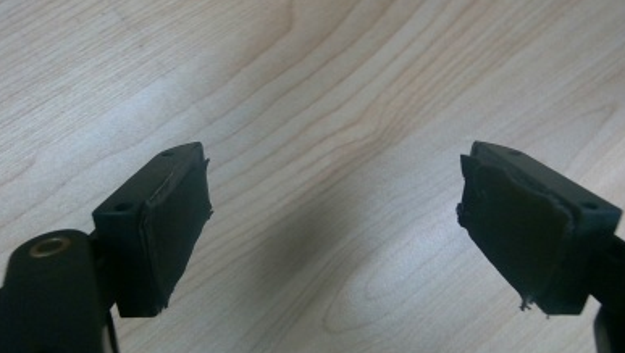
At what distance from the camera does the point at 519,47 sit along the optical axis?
0.560ft

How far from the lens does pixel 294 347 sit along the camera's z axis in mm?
144

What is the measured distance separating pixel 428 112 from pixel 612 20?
11.1cm

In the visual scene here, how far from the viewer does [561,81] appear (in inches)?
6.68

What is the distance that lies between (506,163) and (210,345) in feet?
0.417

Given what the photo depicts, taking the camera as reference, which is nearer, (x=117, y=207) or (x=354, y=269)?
(x=117, y=207)

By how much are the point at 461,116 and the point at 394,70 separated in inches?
1.49

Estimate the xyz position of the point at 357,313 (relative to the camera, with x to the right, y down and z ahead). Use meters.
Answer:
(0.019, 0.058, 0.147)

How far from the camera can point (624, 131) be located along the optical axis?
168 millimetres

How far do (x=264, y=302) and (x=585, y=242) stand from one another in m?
0.113

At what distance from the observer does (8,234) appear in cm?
14.2

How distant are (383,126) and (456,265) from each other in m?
0.069

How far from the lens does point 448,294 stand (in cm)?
15.1

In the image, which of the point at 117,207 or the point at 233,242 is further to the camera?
the point at 233,242

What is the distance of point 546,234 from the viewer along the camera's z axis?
0.239ft

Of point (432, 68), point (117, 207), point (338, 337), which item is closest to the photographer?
point (117, 207)

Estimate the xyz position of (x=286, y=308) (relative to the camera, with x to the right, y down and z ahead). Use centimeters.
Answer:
(-1.1, 5.5, 14.6)

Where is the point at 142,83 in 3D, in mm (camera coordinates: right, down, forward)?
(-75, -42, 155)

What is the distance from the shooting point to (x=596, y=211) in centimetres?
6.6

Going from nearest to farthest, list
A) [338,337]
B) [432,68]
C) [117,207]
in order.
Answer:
1. [117,207]
2. [338,337]
3. [432,68]

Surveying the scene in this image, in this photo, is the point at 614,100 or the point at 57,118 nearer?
the point at 57,118

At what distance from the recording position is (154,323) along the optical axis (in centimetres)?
14.1

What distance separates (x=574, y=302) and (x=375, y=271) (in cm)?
8.3
